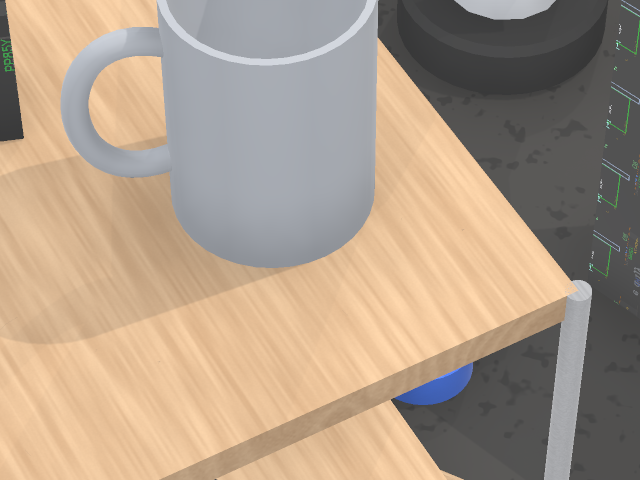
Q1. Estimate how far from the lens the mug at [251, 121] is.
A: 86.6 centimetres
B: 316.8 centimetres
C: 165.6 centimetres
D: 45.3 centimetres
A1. A

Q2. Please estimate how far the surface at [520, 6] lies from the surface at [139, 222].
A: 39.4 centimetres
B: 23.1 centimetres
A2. A

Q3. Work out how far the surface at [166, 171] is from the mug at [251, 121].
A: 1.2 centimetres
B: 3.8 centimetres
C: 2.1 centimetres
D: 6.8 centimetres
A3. D

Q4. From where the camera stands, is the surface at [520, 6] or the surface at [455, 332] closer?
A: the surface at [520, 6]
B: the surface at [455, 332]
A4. B

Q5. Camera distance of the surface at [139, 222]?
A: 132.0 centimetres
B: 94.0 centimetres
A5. B

